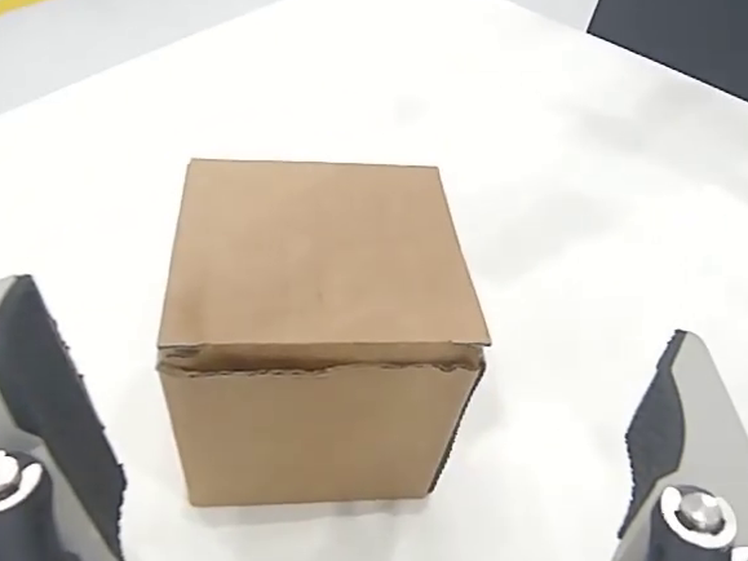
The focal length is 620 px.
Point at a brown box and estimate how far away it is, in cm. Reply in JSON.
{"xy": [321, 339], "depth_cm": 14.7}
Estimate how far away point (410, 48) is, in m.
0.420
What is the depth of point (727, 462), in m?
0.091
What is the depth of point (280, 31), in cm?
42.1
